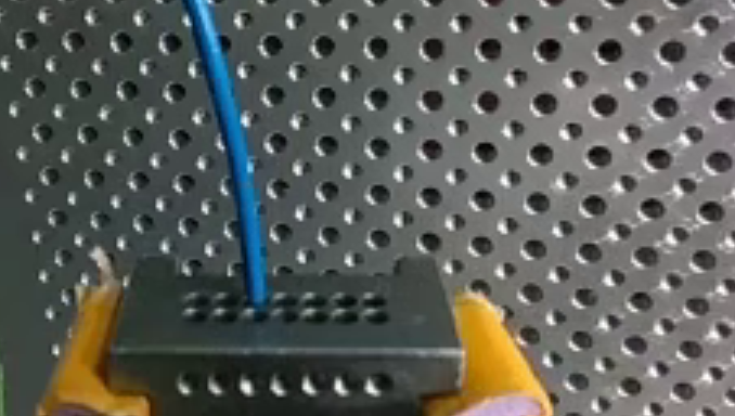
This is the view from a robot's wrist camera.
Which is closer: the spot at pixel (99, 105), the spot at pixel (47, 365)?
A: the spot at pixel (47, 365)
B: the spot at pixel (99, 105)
B
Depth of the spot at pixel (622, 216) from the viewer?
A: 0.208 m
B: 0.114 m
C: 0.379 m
C
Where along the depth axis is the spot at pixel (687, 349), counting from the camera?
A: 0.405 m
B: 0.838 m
A
